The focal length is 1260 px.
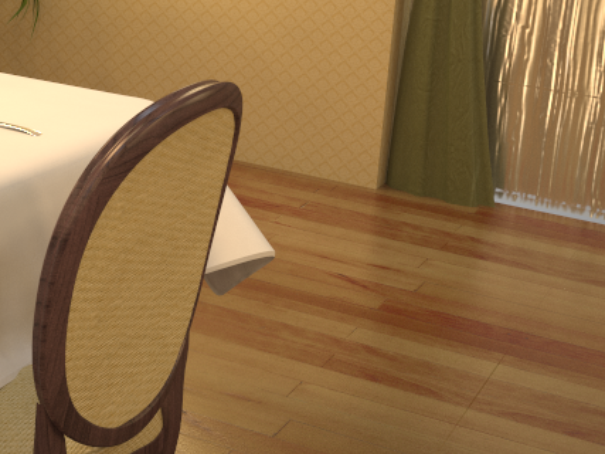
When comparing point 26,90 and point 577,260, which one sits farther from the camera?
point 577,260

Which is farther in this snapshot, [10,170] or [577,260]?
[577,260]

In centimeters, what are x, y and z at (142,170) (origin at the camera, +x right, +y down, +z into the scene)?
(-18, -6, 143)

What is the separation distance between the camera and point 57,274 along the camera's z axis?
1372mm

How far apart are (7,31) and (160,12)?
0.69 metres

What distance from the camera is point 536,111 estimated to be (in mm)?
4216

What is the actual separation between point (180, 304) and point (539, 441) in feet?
4.19

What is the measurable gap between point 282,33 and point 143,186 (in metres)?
2.91

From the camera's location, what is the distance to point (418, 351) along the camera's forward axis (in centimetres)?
313

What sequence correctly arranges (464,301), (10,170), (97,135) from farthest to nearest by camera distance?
(464,301)
(97,135)
(10,170)

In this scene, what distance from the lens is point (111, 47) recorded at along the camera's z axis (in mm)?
4590

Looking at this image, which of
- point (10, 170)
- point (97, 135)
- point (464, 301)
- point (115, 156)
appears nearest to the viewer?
point (115, 156)

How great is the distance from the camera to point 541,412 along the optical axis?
289 cm

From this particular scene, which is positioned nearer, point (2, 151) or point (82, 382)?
point (82, 382)

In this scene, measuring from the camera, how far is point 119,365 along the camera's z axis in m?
1.59

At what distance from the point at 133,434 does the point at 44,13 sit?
3.30 meters

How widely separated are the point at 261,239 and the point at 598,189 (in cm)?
235

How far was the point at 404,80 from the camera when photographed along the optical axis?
4.23 m

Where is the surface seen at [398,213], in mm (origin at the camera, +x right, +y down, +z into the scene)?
(311, -46, 4105)

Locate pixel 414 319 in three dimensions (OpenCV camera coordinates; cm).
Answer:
(29, 24, 331)

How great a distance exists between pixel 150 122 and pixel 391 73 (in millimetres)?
2905

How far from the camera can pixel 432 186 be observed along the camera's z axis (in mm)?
4284

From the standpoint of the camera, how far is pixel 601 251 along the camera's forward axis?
3925 mm
